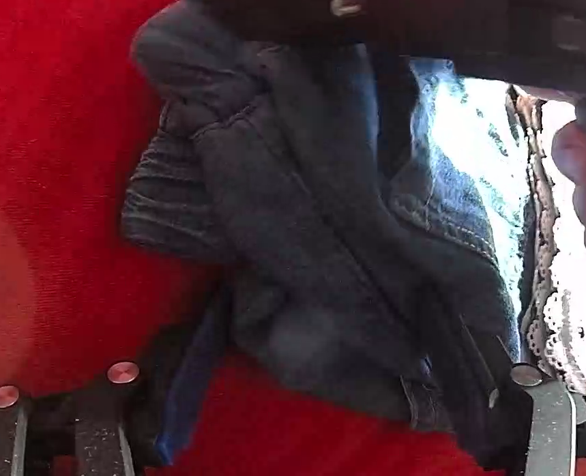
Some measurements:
Under 5 in from the camera, the point at (349, 29)? True or false?
True

How far away from the viewer does the point at (325, 395) sit?
4.2 in

Does the point at (524, 246) sit beyond the 10 in mark from the camera? True or false?
False

Which lies at a shorter distance from the camera: the point at (457, 260) or the point at (579, 348)?
The point at (457, 260)

I'd like the distance from the camera to the point at (91, 11).
4.0 in

From the camera, how far is the point at (86, 395)?
2.9 in

